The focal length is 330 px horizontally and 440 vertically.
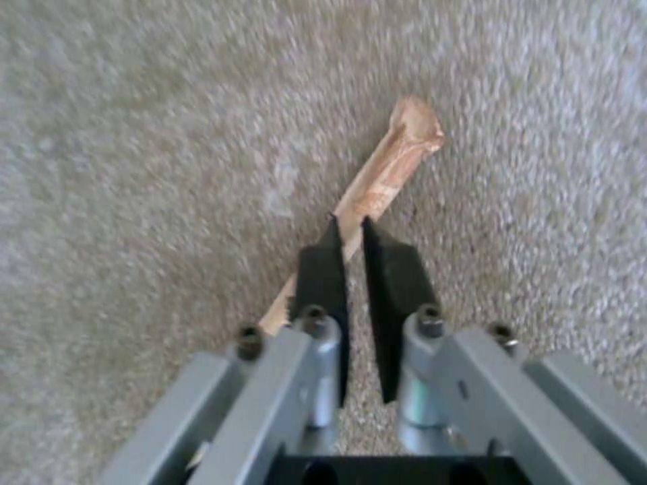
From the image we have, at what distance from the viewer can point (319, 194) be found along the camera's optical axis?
5.79 inches

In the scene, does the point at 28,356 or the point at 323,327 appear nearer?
the point at 323,327

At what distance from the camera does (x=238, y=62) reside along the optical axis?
152 millimetres

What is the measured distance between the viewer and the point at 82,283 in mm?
149

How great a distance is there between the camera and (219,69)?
0.152 metres

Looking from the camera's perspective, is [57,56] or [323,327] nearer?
[323,327]

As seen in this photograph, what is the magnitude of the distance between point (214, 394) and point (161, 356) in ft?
0.289

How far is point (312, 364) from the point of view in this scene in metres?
0.083

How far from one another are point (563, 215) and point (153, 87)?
186mm

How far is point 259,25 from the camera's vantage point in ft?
0.495

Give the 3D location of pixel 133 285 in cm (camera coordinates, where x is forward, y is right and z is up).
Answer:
(14.8, -8.7, -1.4)

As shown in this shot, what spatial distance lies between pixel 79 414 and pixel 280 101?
138 millimetres

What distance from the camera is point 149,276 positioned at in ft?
0.485

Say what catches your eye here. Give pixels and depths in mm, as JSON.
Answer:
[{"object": "thin wooden stick", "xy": [397, 161], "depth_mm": 137}]

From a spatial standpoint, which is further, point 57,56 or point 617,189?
point 57,56

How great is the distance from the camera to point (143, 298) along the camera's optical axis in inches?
5.79

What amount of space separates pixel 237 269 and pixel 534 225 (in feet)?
0.415

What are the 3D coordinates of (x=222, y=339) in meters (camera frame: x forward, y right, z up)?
(0.144, -0.045, -0.032)
